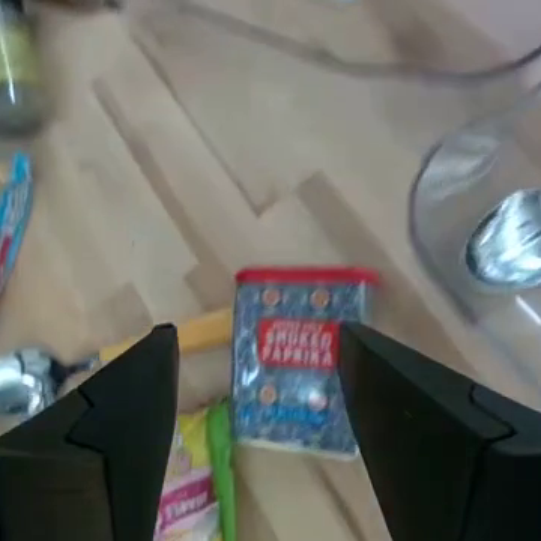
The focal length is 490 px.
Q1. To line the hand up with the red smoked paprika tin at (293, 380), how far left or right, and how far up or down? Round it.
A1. right 1 in / down 3 in

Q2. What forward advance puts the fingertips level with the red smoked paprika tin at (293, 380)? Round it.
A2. 4 in

